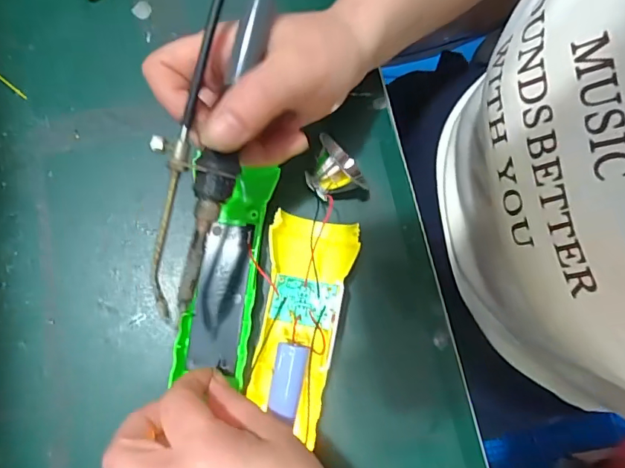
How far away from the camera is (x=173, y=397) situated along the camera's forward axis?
0.218 m

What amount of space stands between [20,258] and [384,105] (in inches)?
10.38

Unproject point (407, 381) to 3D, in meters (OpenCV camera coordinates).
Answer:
(0.056, 0.089, 0.284)

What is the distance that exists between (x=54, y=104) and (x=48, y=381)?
0.187 metres

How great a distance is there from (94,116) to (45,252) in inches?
3.91

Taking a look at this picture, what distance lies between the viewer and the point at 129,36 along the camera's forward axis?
0.319 m

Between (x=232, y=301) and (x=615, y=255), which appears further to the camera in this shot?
(x=232, y=301)

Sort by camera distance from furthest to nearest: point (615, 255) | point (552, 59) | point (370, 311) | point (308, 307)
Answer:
1. point (370, 311)
2. point (308, 307)
3. point (552, 59)
4. point (615, 255)

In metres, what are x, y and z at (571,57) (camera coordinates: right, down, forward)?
(0.112, -0.077, 0.211)

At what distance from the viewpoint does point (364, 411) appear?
278 mm

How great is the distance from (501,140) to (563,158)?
0.114 ft

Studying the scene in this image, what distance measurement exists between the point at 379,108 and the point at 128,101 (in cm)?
17.2

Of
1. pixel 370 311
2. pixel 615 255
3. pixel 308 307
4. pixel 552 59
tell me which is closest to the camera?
pixel 615 255

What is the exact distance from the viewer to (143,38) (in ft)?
1.047

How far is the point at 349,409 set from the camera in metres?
0.278

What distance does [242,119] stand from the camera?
19.0 cm

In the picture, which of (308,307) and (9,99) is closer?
(308,307)

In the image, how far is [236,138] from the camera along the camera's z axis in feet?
0.633

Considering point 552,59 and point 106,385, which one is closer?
point 552,59

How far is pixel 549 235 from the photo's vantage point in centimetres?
22.1

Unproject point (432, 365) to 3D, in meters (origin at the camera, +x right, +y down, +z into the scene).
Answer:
(0.071, 0.080, 0.287)

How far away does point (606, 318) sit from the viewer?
20.1 cm

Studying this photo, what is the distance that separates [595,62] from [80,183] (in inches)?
11.46
